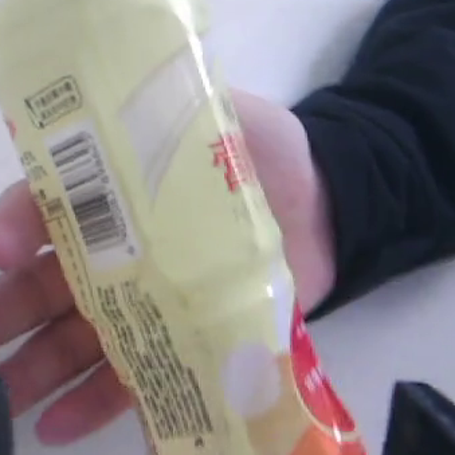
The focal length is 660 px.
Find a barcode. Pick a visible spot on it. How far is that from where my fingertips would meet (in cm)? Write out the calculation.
Where the fingertips would meet: at (209, 426), depth ≈ 12.0 cm
Barcode: at (78, 160), depth ≈ 12.6 cm
Forward = object depth - fingertip depth = 12.6 - 12.0 = 0.6 cm
Right of the fingertips ≈ -2.5 cm
Down from the fingertips ≈ -4.9 cm
Straight-line distance = √(forward² + right² + down²) = √(0.6² + (-2.5)² + (-4.9)²) = 5.5 cm
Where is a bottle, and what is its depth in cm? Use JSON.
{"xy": [117, 109], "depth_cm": 12.1}
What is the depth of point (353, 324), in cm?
36.0
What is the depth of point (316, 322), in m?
0.35
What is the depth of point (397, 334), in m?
0.37
